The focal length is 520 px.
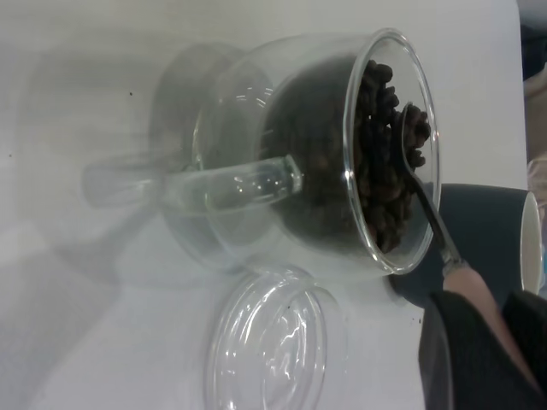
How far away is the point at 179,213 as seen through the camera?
212mm

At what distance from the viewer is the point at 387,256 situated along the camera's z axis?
0.644ft

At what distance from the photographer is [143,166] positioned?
0.197 meters

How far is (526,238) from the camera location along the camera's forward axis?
0.367 m

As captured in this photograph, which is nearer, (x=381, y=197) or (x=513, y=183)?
(x=381, y=197)

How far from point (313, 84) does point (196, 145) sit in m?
0.058

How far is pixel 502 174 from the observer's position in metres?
0.689

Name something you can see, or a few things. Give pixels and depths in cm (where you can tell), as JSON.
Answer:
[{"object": "beans", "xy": [385, 171], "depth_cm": 20.3}, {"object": "spoon", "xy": [434, 221]}]

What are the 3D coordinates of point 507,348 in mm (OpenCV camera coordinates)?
(52, 31, 120)

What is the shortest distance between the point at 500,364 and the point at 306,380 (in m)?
0.204

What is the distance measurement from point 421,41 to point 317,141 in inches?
12.43

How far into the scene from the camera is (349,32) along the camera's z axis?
34.0 centimetres

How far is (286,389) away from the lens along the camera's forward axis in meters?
0.270

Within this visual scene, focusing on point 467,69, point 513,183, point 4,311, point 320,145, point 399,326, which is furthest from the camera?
point 513,183

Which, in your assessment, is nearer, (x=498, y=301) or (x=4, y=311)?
(x=4, y=311)

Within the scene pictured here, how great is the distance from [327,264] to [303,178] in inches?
5.15

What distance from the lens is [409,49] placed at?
0.214 meters

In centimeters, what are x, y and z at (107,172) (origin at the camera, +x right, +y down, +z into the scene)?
(-6.0, -1.4, 18.4)
